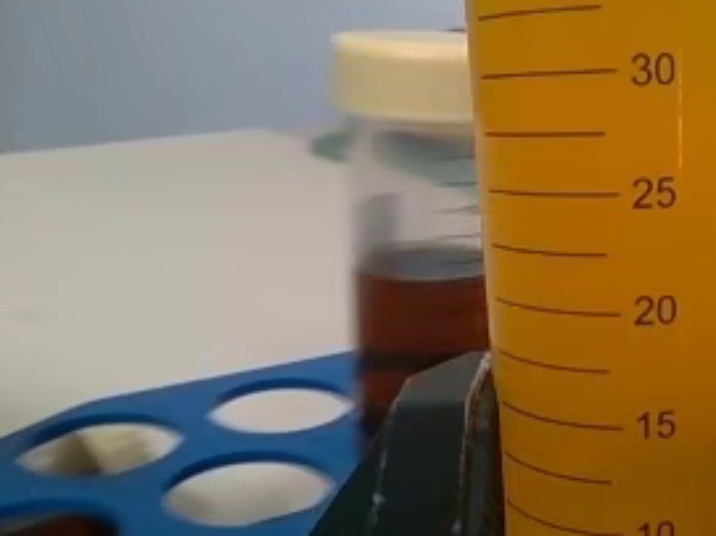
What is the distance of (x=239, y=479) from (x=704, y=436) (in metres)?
0.145

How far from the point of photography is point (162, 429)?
21.6cm

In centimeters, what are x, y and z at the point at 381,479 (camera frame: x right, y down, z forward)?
(0.2, 1.6, 7.8)

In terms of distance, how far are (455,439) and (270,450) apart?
0.405 ft

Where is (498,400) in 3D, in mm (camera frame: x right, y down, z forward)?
(13, 12, 95)

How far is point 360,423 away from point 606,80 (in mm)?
120

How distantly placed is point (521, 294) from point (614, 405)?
1.2 centimetres

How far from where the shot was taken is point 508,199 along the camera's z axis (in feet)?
0.290

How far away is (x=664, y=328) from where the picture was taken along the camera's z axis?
0.275 feet

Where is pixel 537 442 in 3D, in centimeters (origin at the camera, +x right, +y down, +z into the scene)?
(1.6, 1.5, 9.1)

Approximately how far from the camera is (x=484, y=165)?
9.1cm

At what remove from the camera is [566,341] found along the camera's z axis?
8.7 centimetres

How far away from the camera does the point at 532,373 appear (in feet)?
0.295

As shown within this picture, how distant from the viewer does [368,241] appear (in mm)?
183

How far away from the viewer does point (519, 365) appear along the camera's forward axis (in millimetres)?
91

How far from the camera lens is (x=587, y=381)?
0.086 meters

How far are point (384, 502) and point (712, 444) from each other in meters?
0.031
